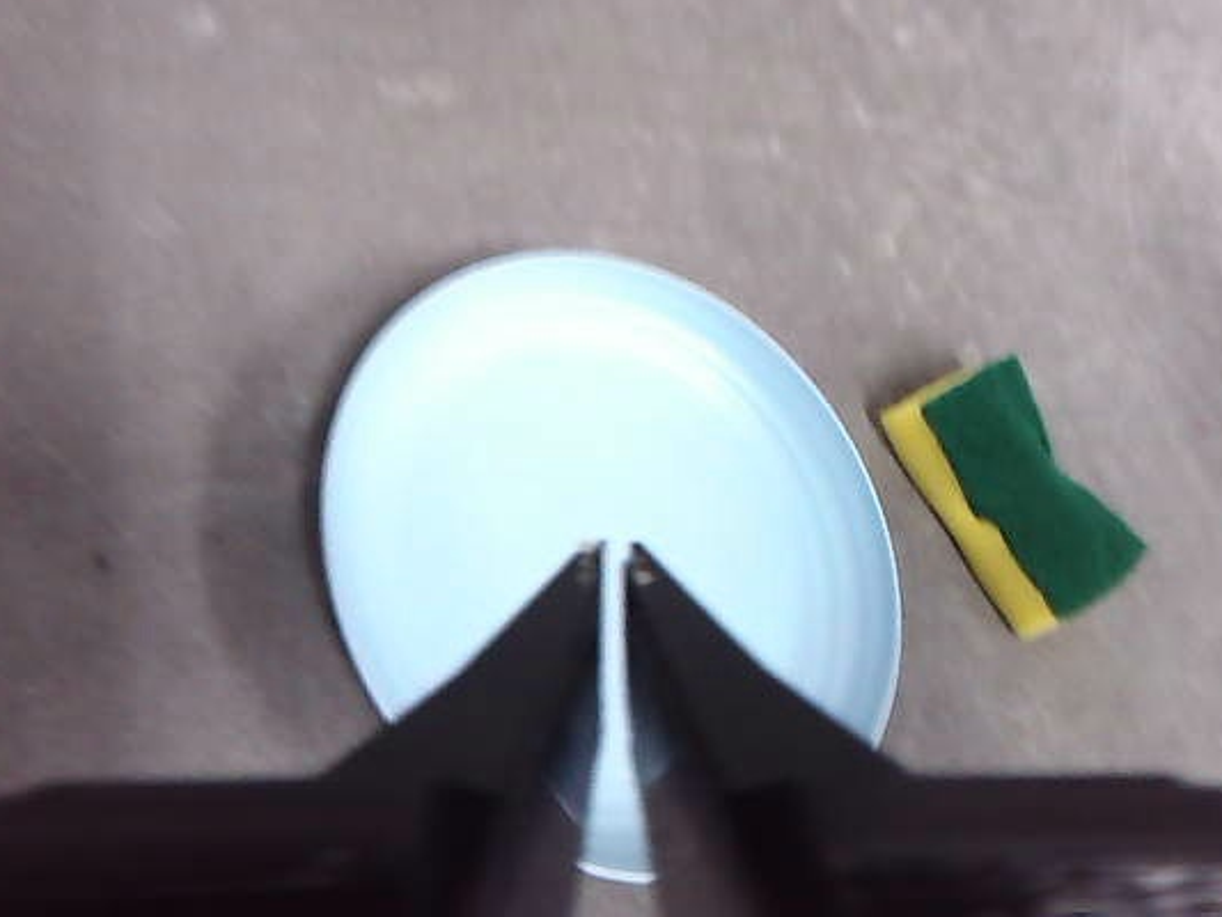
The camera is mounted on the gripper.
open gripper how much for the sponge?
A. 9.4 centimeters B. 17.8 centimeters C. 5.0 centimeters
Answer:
C
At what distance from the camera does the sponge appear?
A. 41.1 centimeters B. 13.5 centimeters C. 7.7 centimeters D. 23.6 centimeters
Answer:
A
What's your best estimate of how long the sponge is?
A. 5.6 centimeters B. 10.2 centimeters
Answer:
B
